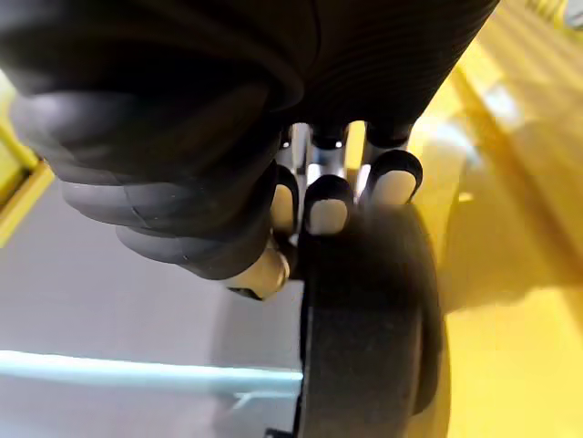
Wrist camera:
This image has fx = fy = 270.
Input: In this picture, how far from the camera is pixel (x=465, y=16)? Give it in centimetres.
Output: 7 cm
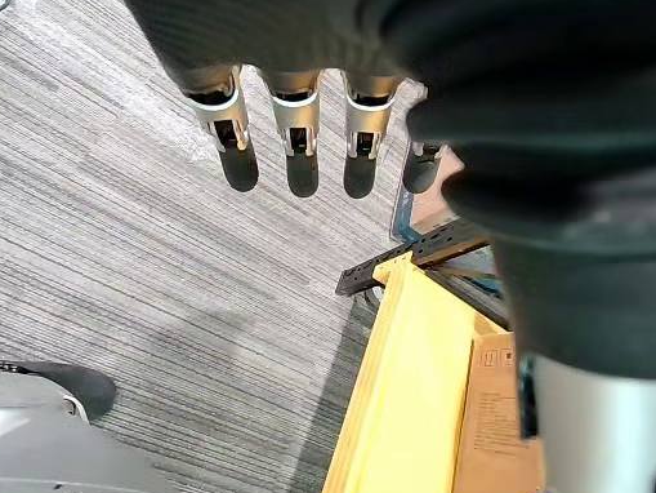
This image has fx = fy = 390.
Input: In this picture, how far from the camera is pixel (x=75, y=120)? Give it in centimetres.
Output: 59 cm
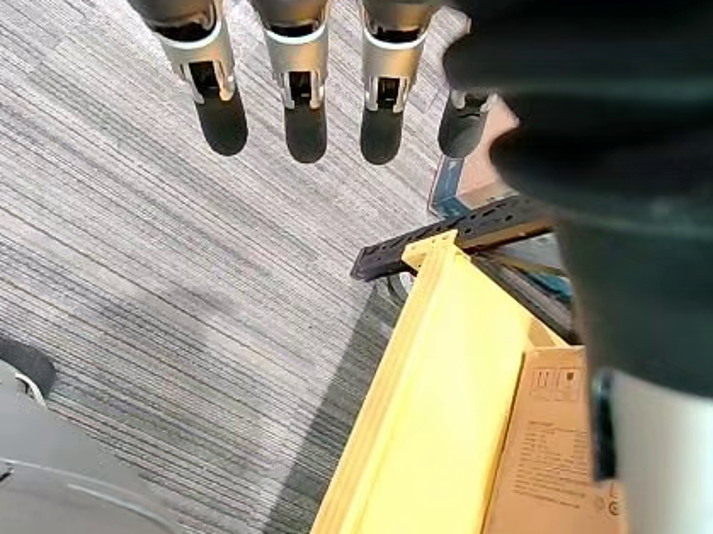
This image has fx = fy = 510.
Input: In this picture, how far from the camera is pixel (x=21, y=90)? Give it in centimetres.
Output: 55 cm
